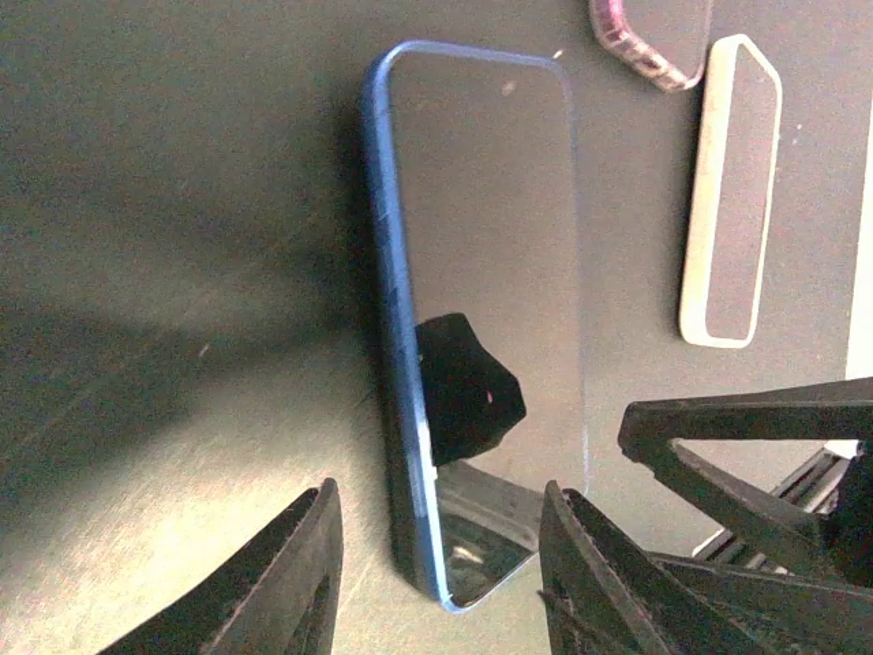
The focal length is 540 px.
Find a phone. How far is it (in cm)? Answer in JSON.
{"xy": [471, 160], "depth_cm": 13.4}
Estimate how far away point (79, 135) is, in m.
0.10
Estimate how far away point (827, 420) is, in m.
0.13
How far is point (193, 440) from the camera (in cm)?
11.4
